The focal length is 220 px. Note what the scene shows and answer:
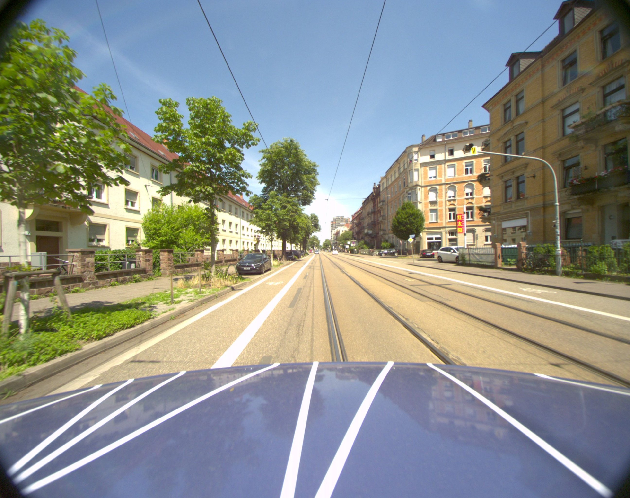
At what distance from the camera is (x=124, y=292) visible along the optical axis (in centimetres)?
870

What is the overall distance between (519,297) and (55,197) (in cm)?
1283

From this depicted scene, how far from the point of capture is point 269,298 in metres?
7.85

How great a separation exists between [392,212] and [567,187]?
38329 millimetres

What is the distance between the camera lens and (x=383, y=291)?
9.14 meters

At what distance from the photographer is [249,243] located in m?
47.1

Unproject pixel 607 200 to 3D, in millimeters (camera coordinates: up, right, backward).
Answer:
(3018, 17294, -13128)

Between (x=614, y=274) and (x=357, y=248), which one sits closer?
(x=614, y=274)

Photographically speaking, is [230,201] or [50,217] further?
[230,201]

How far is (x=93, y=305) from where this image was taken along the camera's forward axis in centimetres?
676

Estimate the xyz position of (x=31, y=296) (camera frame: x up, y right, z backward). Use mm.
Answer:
(-1354, -8570, -6651)

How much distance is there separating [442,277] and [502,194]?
13.8 m

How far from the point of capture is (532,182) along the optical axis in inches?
697

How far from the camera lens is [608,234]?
13.8 metres

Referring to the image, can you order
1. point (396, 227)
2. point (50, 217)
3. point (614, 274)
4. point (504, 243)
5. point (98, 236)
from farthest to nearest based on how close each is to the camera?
point (396, 227), point (504, 243), point (98, 236), point (50, 217), point (614, 274)

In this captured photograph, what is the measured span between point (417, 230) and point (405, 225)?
1897mm

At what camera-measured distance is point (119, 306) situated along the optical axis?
6726 mm

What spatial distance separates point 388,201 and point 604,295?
50019mm

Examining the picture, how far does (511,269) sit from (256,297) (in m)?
15.5

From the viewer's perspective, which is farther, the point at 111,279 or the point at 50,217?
the point at 50,217

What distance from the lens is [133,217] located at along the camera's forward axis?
57.8ft

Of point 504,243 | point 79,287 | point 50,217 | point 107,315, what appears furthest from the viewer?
point 504,243

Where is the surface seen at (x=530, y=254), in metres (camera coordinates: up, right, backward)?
(-0.17, 13.54, -13.95)
